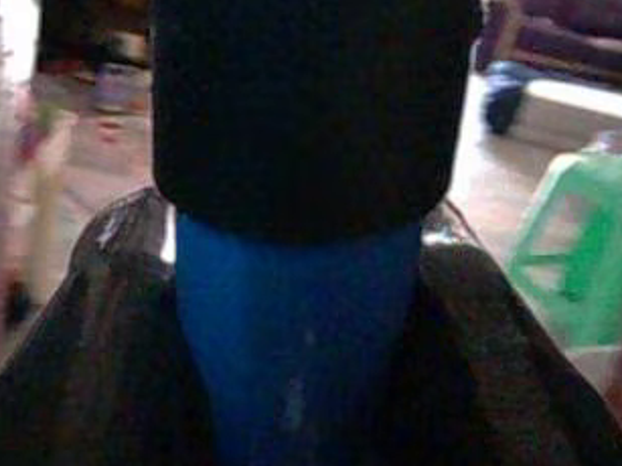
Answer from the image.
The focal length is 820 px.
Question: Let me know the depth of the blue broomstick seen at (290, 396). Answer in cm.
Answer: The blue broomstick seen at (290, 396) sits about 6.8 centimetres away.

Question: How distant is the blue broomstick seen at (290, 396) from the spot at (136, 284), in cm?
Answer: About 1.6 centimetres apart.

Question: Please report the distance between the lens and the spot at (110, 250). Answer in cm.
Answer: Somewhere near 7.1 centimetres.

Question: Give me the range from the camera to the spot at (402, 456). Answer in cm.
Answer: The depth is 7.1 centimetres.

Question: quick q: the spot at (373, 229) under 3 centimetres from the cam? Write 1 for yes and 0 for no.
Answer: 0

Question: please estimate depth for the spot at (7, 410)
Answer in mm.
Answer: It's 59 millimetres away.

